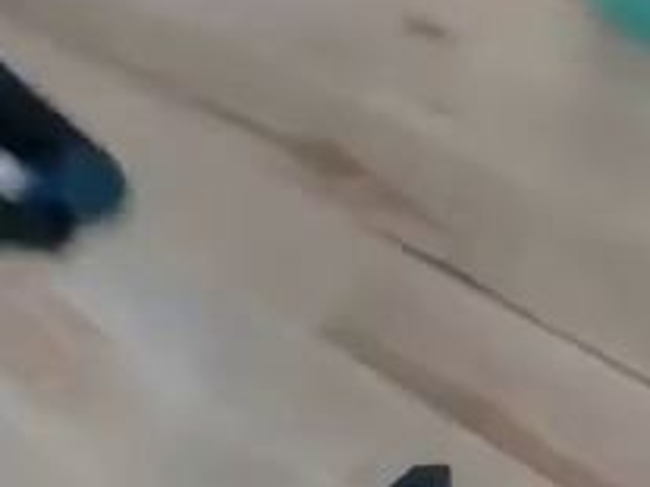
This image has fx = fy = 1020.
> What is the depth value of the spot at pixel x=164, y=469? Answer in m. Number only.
0.390
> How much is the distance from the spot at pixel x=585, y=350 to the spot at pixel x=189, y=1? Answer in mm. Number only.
255
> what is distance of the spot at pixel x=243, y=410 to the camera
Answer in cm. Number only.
38.7
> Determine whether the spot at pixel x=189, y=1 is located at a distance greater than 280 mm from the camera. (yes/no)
yes
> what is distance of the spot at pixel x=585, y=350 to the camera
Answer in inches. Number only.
13.2
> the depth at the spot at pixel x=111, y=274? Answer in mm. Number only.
442
